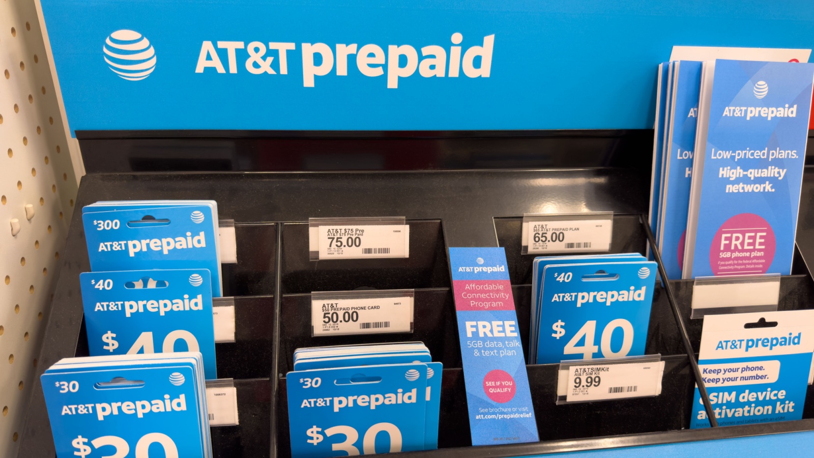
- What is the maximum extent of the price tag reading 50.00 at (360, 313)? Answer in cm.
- 7.6cm
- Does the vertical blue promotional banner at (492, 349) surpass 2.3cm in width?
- yes
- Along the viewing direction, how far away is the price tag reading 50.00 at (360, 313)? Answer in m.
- 0.540m
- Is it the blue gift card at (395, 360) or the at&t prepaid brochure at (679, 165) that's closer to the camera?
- the blue gift card
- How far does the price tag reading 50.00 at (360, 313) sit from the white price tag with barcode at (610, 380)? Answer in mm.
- 194mm
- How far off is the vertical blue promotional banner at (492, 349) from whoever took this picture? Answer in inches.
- 20.6in
